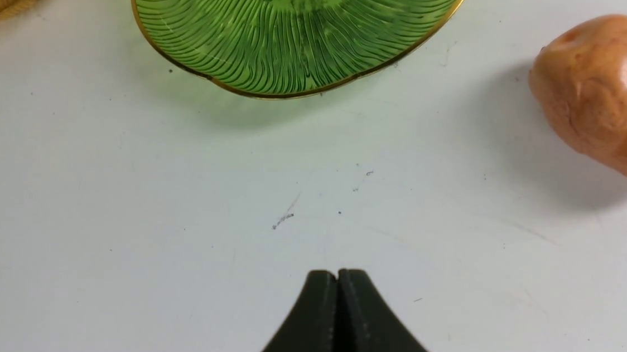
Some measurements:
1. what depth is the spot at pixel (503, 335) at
approximately 27.6 centimeters
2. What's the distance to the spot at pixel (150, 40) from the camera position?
approximately 31.9 centimeters
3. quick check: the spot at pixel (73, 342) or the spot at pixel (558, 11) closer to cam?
the spot at pixel (558, 11)
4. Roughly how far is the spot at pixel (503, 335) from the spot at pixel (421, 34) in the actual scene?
approximately 17.2 centimeters
